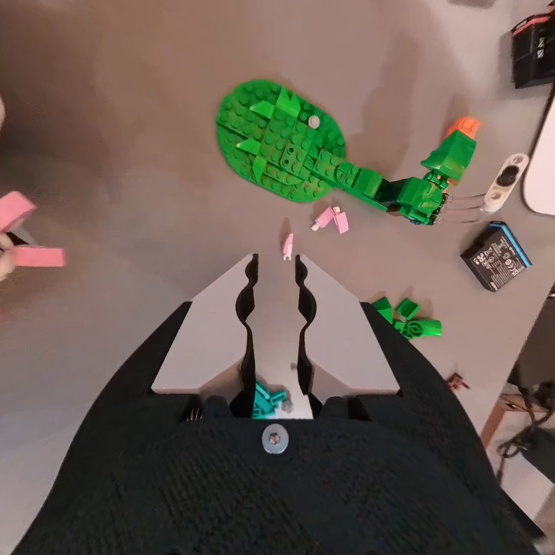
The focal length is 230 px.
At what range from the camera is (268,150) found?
0.159 meters

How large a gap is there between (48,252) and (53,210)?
0.092 m

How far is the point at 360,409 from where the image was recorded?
0.202 ft

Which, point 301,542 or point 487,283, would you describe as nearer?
point 301,542

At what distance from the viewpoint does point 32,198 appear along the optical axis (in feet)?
0.515

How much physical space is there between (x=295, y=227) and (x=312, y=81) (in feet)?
0.328

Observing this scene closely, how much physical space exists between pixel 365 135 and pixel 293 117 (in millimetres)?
59

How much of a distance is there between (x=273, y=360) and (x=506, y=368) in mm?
268

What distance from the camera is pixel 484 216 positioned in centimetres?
20.9

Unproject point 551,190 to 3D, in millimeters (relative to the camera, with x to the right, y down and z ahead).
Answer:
(244, -78, 207)

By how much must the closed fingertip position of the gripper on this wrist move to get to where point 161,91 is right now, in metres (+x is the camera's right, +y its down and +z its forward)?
(-0.075, -0.108, -0.002)

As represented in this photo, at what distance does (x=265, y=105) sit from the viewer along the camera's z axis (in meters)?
0.152

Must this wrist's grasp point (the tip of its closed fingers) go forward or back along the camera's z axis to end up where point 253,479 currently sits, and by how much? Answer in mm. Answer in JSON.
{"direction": "back", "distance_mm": 109}

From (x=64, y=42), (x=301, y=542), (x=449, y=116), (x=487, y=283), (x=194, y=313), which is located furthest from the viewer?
(x=487, y=283)

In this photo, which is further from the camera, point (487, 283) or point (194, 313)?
point (487, 283)

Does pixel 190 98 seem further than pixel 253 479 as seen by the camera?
Yes

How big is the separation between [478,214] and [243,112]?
0.215m

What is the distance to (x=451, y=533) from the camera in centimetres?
3.8

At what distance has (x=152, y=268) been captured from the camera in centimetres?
18.1

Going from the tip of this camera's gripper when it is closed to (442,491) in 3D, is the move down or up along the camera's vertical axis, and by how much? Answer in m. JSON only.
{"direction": "down", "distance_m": 0.053}

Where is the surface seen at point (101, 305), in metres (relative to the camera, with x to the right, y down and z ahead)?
(-0.138, 0.022, 0.183)

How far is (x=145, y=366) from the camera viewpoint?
0.070 meters

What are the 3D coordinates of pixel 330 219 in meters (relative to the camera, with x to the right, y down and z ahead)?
(0.042, -0.046, 0.185)

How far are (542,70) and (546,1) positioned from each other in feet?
0.169

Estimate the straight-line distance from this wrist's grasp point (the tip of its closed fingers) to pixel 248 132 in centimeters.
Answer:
8.6

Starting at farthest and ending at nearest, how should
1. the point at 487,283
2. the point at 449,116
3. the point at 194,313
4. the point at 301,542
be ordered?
the point at 487,283, the point at 449,116, the point at 194,313, the point at 301,542

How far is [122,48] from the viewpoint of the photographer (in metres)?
0.143
